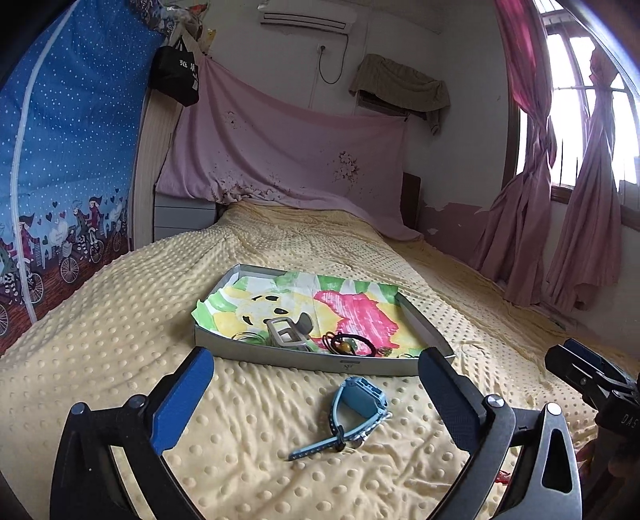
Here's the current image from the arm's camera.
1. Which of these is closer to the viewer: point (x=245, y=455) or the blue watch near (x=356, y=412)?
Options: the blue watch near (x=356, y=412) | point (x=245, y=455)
point (x=245, y=455)
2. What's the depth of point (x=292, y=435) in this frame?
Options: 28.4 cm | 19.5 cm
19.5 cm
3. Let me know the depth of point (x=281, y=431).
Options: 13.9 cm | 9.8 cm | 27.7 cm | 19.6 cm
19.6 cm
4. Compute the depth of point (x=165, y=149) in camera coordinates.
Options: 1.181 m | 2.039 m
1.181 m
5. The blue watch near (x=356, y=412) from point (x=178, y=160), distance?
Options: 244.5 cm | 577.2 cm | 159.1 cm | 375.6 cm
159.1 cm
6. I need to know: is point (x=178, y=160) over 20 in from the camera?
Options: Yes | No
Yes
